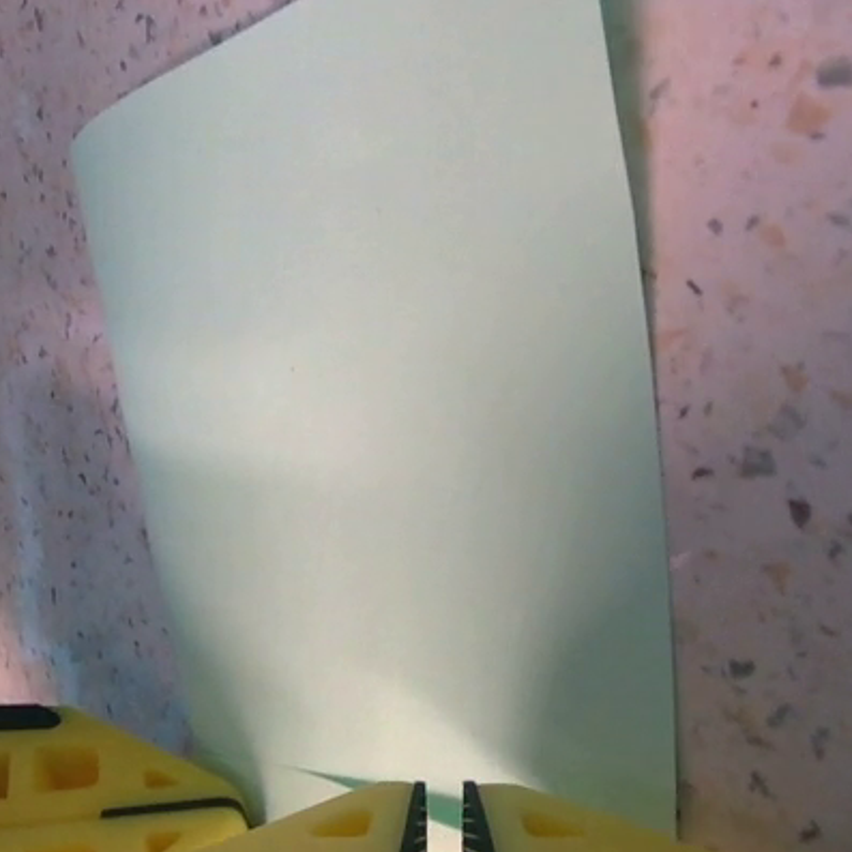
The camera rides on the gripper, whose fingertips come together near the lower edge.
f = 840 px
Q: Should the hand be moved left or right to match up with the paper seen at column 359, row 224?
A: left
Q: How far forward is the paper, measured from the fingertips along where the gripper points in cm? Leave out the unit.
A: 4
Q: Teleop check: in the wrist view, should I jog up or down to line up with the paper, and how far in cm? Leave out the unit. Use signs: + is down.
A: -6
